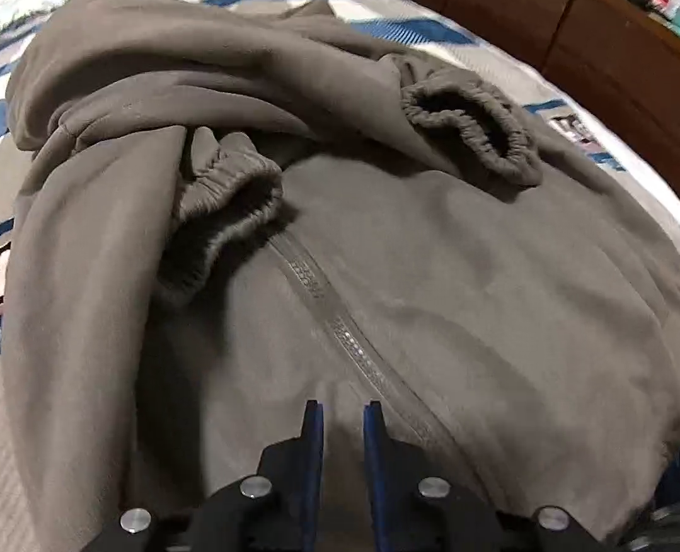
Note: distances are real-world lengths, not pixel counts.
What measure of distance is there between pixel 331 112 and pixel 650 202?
1.226ft

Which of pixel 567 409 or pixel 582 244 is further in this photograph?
pixel 582 244

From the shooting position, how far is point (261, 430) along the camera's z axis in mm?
136

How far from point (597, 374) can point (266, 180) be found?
0.200 meters

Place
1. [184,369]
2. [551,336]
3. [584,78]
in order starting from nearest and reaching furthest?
[184,369], [551,336], [584,78]

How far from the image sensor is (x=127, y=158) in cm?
15.6

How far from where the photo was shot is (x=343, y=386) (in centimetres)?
15.1

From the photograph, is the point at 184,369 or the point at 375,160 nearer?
the point at 184,369

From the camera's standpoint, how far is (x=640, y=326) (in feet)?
0.624

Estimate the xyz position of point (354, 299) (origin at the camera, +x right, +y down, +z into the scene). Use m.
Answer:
(0.006, 0.010, 0.174)

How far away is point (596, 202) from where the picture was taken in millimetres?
250

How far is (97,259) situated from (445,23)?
0.729 metres

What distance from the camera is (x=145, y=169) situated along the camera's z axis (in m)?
0.154

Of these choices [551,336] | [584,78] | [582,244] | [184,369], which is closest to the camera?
[184,369]

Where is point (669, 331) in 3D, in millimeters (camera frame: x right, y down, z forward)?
(231, 30, 196)

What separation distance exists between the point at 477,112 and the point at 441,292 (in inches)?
5.14

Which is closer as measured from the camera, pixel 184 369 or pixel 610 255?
pixel 184 369

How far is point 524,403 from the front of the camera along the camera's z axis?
154 millimetres

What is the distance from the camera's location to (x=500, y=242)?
0.690 ft

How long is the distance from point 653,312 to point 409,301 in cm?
18.4

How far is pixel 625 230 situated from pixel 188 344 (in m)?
0.306

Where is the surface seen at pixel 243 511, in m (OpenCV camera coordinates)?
(-0.019, 0.044, 0.062)

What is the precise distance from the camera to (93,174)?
14.7cm
